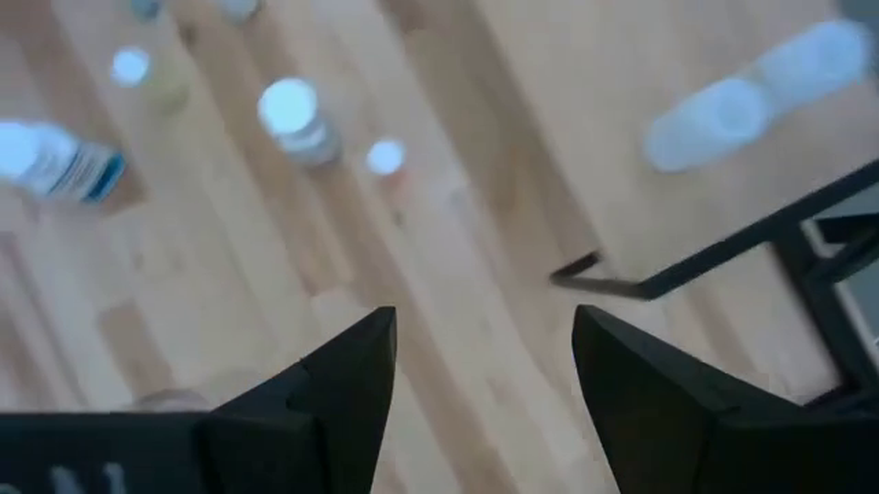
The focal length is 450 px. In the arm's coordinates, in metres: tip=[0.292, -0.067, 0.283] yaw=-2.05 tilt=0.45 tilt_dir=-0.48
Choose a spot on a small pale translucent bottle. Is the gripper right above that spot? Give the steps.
Small pale translucent bottle: at (142, 73)
Spot straight below the gripper: (454, 300)
Offset right in the picture ≈ -0.242 m
Offset up in the picture ≈ 0.173 m
Picture right, in the arm's axes = (cos(yaw), sin(yaw)) = (cos(-2.05), sin(-2.05)) = (-0.461, -0.887)
Picture up, in the arm's axes = (-sin(yaw), cos(yaw)) = (0.887, -0.461)
Move = offset right · picture right + offset up · picture up = -0.242 · (-0.461, -0.887) + 0.173 · (0.887, -0.461) = (0.265, 0.135) m
Target = tip + move = (0.292, -0.067) + (0.265, 0.135) = (0.557, 0.068) m
Distance to move = √(0.265² + 0.135²) = 0.297 m
Lined up (within 0.02 m)? 0.297 ≥ 0.02, so no
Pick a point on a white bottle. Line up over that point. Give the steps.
White bottle: at (300, 129)
Spot straight below the gripper: (454, 300)
Offset right in the picture ≈ -0.115 m
Offset up in the picture ≈ 0.124 m
Picture right, in the arm's axes = (cos(yaw), sin(yaw)) = (cos(-2.05), sin(-2.05)) = (-0.461, -0.887)
Picture up, in the arm's axes = (-sin(yaw), cos(yaw)) = (0.887, -0.461)
Move = offset right · picture right + offset up · picture up = -0.115 · (-0.461, -0.887) + 0.124 · (0.887, -0.461) = (0.163, 0.045) m
Target = tip + move = (0.292, -0.067) + (0.163, 0.045) = (0.455, -0.022) m
Distance to move = √(0.163² + 0.045²) = 0.169 m
Lined up before moving (within 0.02 m)? 0.169 ≥ 0.02, so no
